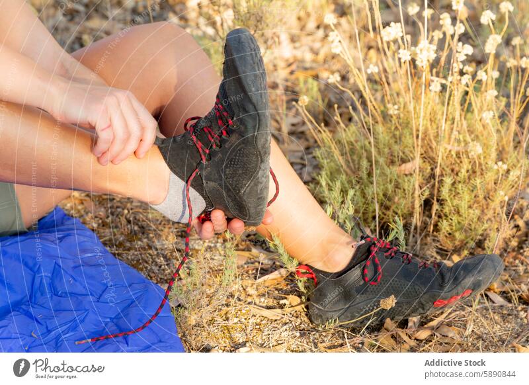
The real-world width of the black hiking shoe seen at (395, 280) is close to 11.0 centimeters.
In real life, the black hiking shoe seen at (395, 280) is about 27.2 centimeters long.
